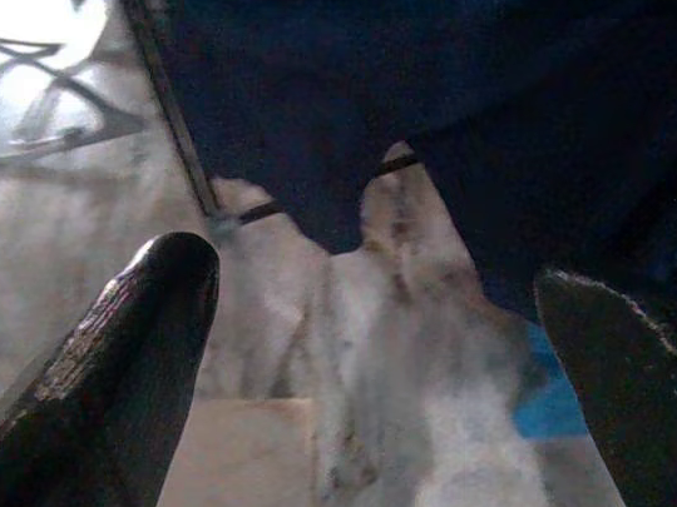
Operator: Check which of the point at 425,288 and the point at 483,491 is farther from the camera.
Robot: The point at 425,288
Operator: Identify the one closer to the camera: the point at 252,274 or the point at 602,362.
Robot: The point at 602,362
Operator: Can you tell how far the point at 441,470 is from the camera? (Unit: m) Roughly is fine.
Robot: Roughly 0.68 metres
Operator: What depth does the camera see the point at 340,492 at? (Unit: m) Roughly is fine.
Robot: Roughly 0.67 metres
